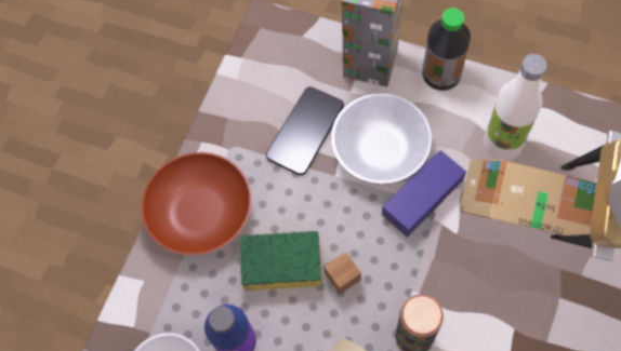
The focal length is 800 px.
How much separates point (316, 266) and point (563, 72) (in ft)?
4.819

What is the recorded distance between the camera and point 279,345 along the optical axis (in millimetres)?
1097

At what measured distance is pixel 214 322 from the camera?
974 millimetres

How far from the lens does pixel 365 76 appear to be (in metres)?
1.235

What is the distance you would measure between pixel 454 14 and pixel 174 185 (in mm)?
477

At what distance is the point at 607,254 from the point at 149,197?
0.675 meters

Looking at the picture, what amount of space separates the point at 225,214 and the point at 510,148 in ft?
1.399

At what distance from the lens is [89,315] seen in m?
2.084

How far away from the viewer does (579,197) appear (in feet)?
2.597

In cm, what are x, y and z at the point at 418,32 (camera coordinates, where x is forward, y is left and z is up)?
(237.8, -32.4, 43.0)

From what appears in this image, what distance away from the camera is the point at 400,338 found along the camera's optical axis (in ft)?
3.382

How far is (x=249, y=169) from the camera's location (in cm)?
120.3

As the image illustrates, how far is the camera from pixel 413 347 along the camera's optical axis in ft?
3.358

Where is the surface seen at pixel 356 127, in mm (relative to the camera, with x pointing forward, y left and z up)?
(1210, -70, 73)
